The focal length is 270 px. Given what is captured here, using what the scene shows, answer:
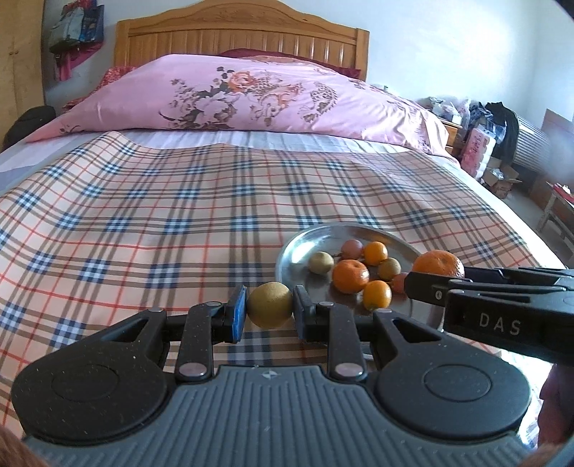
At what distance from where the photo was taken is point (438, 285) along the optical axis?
0.14 meters

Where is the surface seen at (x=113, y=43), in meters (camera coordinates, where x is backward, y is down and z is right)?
(-1.466, -1.471, -1.280)

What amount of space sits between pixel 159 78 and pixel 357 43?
1704 mm

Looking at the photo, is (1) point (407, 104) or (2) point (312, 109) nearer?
(2) point (312, 109)

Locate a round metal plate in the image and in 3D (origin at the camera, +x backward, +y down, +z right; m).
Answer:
(305, 248), at (-0.339, 0.027, 0.041)

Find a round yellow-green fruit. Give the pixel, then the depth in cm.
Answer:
[270, 304], 13.2 cm

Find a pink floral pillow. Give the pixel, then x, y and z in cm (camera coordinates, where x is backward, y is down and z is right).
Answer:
(251, 97), at (-77.7, -41.2, -6.9)

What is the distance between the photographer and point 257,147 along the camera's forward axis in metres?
0.70

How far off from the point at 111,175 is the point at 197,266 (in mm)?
350

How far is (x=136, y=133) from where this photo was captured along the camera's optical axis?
2.444 ft

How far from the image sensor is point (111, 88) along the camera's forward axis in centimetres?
67.8

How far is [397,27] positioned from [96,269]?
8.298ft

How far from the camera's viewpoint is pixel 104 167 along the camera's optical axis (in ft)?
1.64

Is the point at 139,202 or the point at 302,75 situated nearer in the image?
the point at 139,202

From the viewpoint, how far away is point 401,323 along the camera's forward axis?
82 millimetres

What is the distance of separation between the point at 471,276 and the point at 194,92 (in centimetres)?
83.7

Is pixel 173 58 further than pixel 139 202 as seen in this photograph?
Yes

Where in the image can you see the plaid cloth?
(144, 223)

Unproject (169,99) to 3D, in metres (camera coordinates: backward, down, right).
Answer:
(-0.720, -0.398, -0.324)

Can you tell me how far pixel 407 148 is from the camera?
0.92m

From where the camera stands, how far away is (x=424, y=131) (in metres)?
0.97
